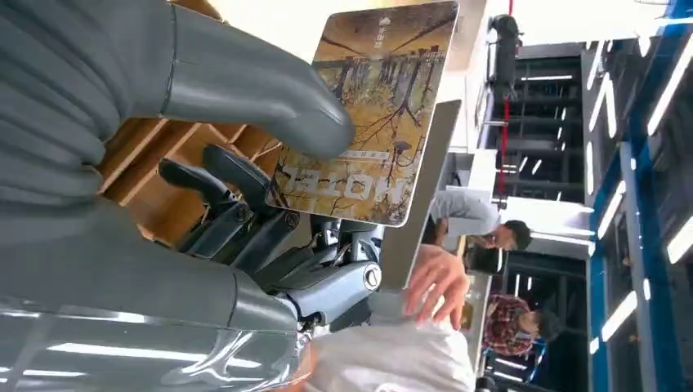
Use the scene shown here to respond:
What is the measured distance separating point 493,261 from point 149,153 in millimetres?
2906

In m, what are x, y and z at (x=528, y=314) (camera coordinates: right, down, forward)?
(1.303, 0.837, 2.522)

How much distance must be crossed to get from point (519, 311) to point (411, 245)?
8.455 feet

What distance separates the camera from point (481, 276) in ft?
9.396

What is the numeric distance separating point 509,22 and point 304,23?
0.497 metres

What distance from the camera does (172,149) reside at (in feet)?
0.931

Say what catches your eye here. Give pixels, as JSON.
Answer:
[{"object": "card", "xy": [368, 114]}]

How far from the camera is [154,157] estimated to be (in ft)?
0.921

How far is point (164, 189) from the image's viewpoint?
0.323m

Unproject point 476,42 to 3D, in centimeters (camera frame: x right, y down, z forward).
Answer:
(28.2, -34.0, 76.7)

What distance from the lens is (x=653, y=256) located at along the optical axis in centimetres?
338.0

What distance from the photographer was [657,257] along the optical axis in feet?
11.070

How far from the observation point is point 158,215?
0.318m

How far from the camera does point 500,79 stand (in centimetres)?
85.1

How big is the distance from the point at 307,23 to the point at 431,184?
0.331 m
